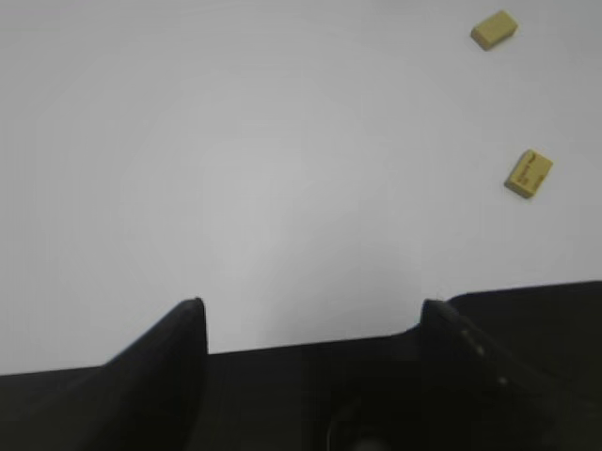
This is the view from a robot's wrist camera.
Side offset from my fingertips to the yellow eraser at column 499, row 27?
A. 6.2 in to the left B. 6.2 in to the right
B
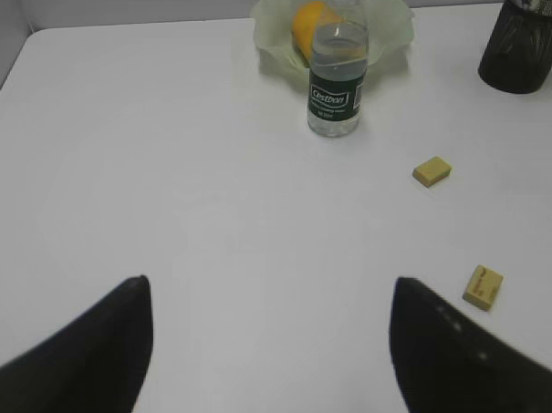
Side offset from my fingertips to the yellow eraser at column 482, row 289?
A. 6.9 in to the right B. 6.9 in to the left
A
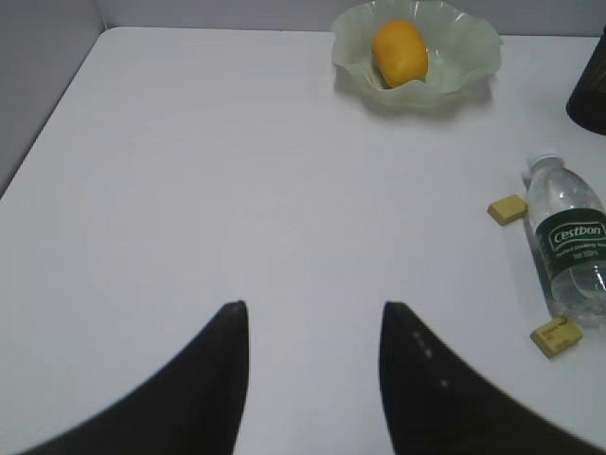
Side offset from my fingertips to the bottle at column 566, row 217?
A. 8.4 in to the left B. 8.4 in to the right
B
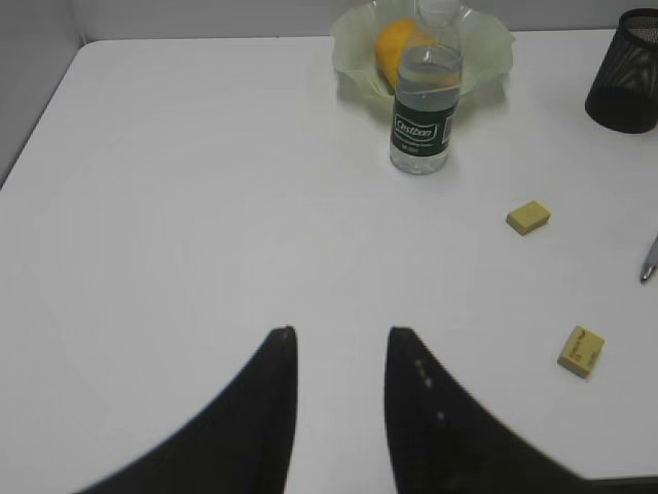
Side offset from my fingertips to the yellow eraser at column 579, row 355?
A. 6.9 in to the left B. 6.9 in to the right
B
